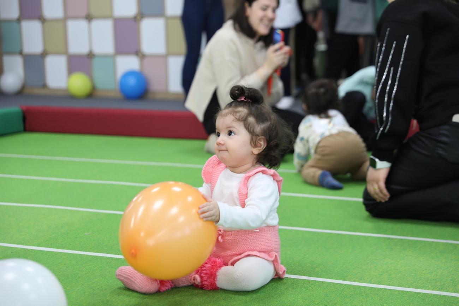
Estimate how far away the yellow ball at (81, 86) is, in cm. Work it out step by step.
Edges: (67, 84), (93, 84)
Real size ≈ 29.8 cm
Size in pixels = 93 − 67 = 26 px
Focal length ≈ 530 px
Depth = focal length × real size / size in pixels = 530 × 29.8 / 26 = 607.5 cm
